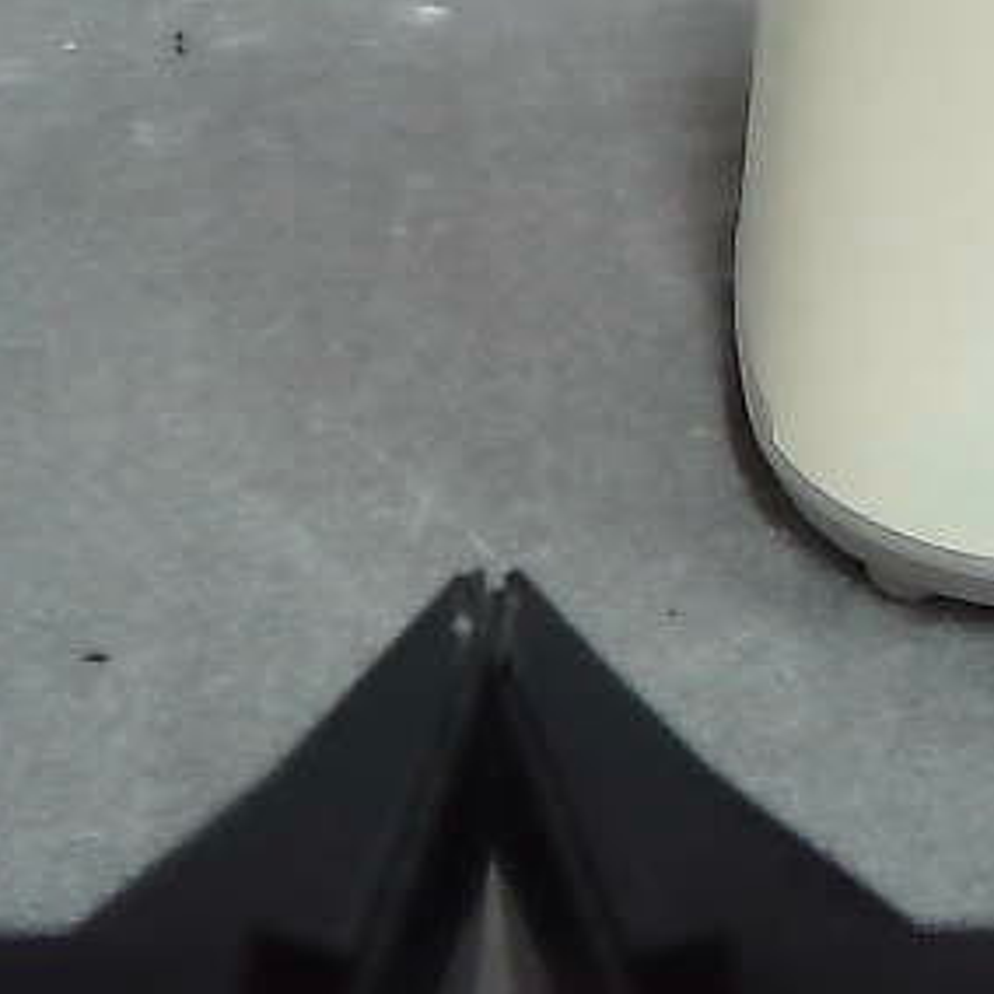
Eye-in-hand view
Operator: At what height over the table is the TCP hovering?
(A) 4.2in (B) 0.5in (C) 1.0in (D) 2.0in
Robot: A
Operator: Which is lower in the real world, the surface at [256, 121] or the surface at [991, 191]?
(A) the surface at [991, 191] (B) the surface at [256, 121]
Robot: B
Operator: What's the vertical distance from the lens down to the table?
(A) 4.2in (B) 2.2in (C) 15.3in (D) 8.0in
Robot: D
